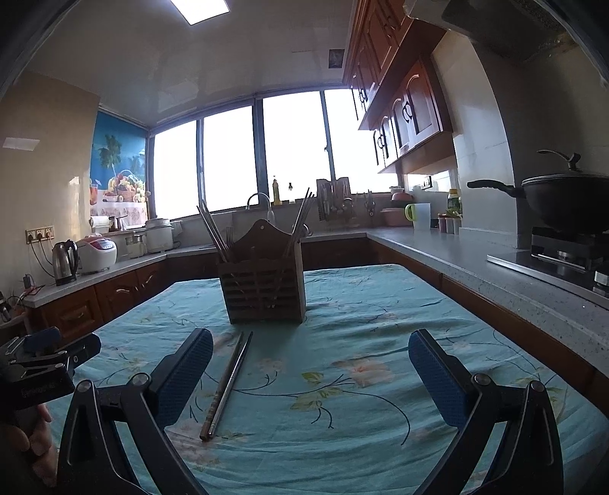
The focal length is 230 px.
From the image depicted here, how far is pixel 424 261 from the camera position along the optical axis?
0.587m

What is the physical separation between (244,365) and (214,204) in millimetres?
2182

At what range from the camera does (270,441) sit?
15.4 centimetres

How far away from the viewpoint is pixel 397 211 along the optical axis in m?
1.627

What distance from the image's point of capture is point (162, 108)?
1.686 meters

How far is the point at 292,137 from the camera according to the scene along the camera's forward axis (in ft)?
6.611

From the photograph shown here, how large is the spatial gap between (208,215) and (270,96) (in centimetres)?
219.4

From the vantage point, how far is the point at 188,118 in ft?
6.395

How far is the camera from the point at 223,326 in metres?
0.399

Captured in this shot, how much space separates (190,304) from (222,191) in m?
1.873

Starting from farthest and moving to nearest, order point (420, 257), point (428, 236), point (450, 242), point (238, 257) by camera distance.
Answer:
point (428, 236)
point (450, 242)
point (420, 257)
point (238, 257)

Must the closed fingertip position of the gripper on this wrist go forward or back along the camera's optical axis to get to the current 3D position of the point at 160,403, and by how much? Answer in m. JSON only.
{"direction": "back", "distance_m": 0.075}

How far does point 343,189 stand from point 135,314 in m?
1.596

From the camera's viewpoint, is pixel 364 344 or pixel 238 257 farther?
pixel 238 257

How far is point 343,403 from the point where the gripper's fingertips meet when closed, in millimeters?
126

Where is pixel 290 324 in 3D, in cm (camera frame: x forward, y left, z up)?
(39.0, 3.2, -10.8)

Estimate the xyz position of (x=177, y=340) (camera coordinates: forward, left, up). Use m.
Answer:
(0.343, 0.229, -0.138)

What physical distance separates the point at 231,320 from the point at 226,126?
230.0 centimetres

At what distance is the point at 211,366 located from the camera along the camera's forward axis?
273 mm

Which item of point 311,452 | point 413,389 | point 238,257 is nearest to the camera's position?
point 311,452

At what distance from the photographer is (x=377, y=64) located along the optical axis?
37.86 inches

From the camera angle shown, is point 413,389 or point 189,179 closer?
point 413,389

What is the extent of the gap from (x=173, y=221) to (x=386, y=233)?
189.2cm

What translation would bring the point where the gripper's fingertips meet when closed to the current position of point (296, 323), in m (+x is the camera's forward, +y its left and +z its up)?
(0.262, 0.023, -0.070)

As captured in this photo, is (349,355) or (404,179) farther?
(404,179)

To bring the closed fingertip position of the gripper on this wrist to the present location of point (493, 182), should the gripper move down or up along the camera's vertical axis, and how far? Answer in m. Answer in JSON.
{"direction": "up", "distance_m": 0.250}

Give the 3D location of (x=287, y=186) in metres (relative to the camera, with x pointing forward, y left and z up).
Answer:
(1.967, 0.192, 0.648)
